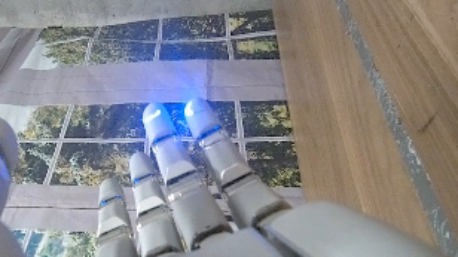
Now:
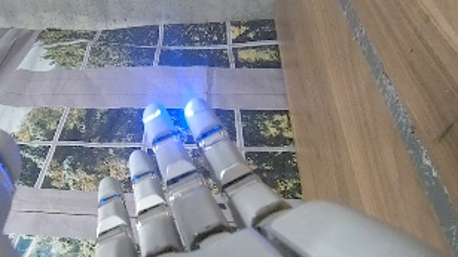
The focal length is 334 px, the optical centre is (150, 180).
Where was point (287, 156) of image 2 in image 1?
[286, 146]
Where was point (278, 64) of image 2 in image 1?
[277, 55]
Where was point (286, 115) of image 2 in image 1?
[284, 105]
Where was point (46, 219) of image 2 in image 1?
[56, 214]
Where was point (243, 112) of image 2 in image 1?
[242, 103]
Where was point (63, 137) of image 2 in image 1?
[68, 134]
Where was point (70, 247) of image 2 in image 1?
[80, 240]
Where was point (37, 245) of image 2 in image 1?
[49, 239]
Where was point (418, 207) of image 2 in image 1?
[405, 192]
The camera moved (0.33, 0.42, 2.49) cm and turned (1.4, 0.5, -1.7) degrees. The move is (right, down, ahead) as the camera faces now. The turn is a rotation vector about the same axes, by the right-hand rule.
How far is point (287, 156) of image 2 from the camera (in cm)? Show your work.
Same point in image 1: (286, 146)
Lens distortion: small
Corrected for the turn = (286, 146) rotated by (-1.4, -0.5, 1.7) degrees = (283, 158)
Shift in x = 283 − 287 = -4 px, too small to triangulate
Estimated depth ≈ 65.2 cm
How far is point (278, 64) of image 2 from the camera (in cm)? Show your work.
Same point in image 1: (277, 55)
Lens distortion: small, but non-square pixels can throw off triangulation
Estimated depth ≈ 85.3 cm
